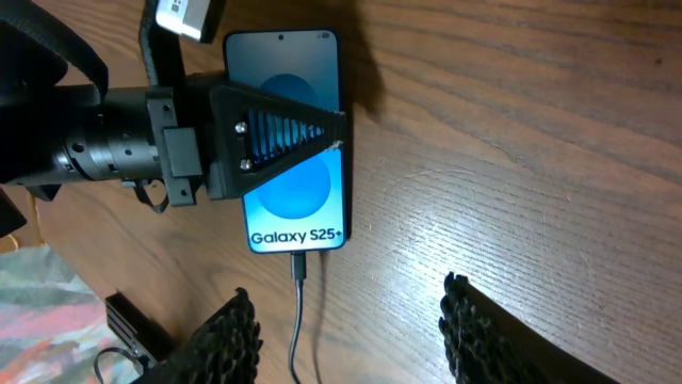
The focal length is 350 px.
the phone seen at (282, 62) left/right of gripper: left
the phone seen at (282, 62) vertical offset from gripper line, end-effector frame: 5 cm up
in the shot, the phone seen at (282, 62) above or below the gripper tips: above
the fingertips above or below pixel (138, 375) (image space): above
